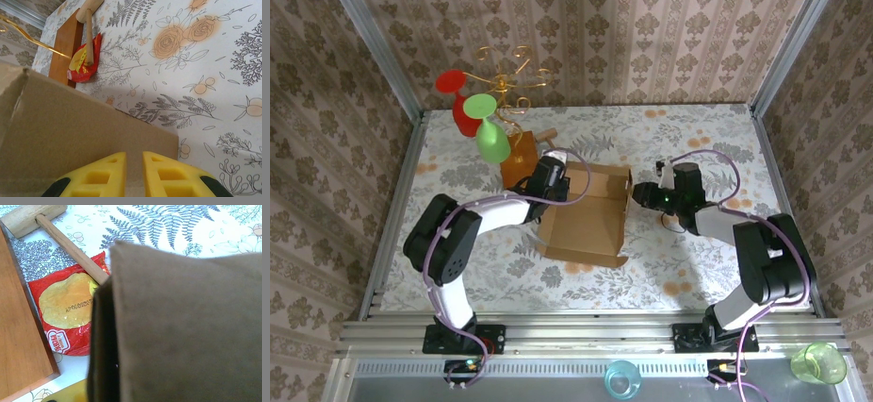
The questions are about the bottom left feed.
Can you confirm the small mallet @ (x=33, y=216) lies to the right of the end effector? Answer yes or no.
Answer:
no
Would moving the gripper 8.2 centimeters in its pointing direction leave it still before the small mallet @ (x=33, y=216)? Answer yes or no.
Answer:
yes
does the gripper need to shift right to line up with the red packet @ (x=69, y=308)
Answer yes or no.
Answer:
no
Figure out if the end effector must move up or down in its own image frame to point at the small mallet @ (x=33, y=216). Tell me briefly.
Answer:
Up, in its own frame.
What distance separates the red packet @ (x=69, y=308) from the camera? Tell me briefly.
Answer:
Close to 15 centimeters.
